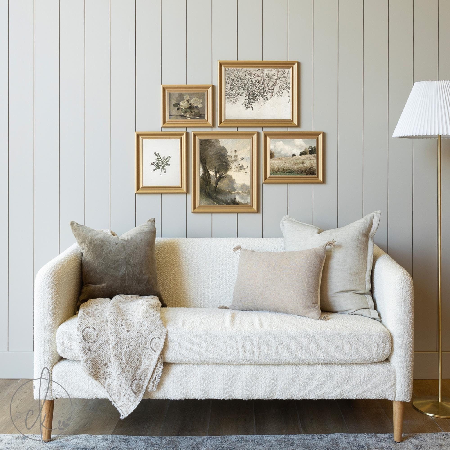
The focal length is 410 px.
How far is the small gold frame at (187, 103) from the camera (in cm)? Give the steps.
Edges: (161, 106), (213, 106)
Real size ≈ 31.4 cm
Apparent size = 213 − 161 = 52 px
Distance from the camera = focal length × real size ÷ apparent size = 410 × 31.4 ÷ 52 = 247.6 cm
